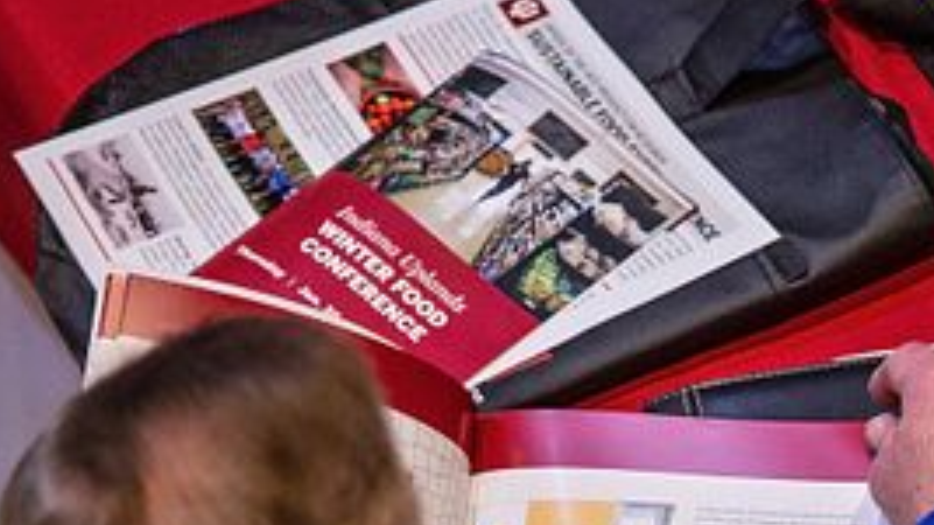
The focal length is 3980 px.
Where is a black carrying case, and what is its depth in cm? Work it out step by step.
Location: (694, 68)
Edge pixels: (99, 82), (932, 166)
Size in the image = sqrt((932 - 99)**2 + (166 - 82)**2) = 837 px
Real size ~ 40.8 cm
Distance = focal length * real size / size in the image = 3980 * 40.8 / 837 = 194.0 cm
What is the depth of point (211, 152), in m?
1.94
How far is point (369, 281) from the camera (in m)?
1.87
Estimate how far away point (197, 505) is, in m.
1.39
